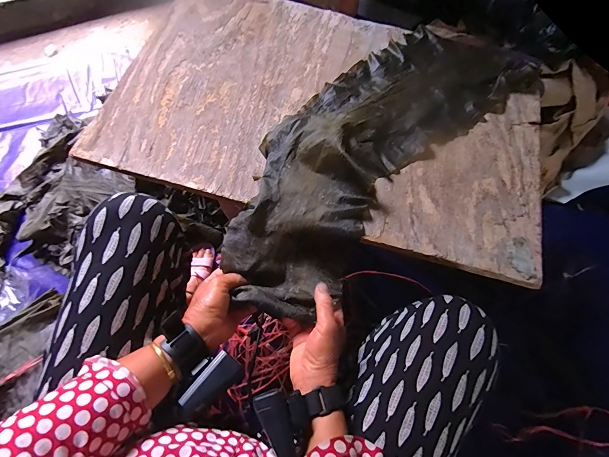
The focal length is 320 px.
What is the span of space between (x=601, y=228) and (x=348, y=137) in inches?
34.70

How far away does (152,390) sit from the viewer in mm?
323

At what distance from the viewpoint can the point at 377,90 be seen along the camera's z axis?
21.60 inches

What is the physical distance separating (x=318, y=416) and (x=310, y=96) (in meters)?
0.47

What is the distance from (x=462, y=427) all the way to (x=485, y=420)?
19.66 inches

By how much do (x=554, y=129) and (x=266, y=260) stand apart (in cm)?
86.2

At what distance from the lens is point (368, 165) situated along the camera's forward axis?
0.48m

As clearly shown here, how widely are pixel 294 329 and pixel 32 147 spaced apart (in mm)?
1004

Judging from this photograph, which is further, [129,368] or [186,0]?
[186,0]

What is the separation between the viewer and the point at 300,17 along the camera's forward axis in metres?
0.62

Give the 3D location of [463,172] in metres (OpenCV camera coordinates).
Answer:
(0.248, -0.087, 0.498)

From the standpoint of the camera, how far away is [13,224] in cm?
82.3

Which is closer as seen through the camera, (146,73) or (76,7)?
(146,73)

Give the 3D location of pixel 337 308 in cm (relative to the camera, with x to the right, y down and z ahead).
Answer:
(4.6, 10.9, 43.9)

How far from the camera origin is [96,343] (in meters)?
0.34

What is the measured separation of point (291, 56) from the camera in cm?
58.3

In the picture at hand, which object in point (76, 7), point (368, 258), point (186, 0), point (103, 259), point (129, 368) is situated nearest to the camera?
point (129, 368)

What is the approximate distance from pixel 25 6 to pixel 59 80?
32.3 centimetres

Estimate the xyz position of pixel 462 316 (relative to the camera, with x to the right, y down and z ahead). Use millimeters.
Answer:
(186, 104, 377)

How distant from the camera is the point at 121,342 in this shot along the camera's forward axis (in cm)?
35.0

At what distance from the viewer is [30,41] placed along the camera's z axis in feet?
3.70

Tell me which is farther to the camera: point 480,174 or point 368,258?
point 368,258

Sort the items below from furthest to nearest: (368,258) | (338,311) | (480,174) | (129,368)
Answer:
(368,258) → (480,174) → (338,311) → (129,368)
